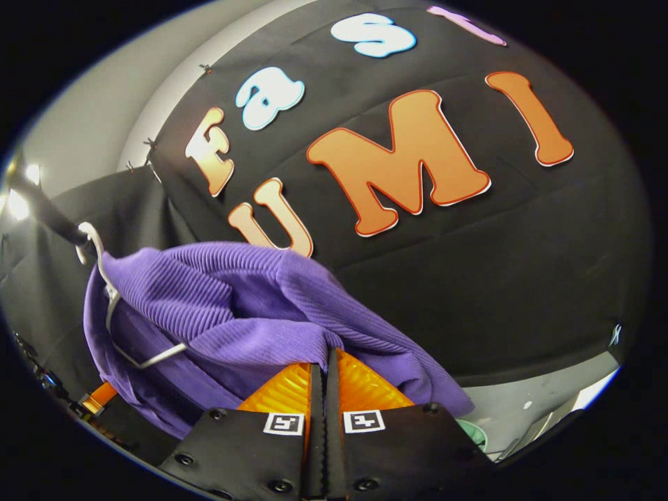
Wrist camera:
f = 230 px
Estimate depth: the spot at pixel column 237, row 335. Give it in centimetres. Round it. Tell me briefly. The spot at pixel column 237, row 335 sits about 12 cm away.
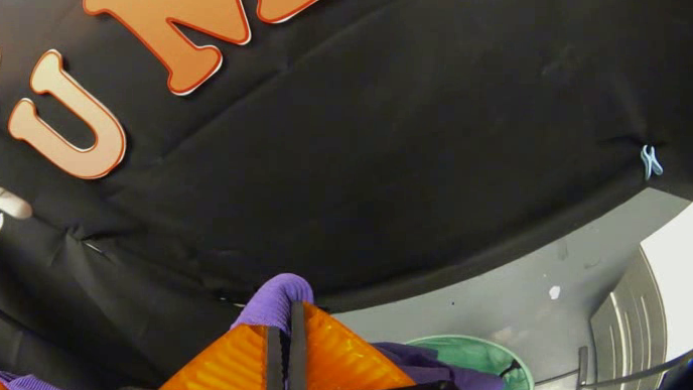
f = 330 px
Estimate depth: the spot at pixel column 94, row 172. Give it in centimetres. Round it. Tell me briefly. The spot at pixel column 94, row 172 sits about 58 cm away.
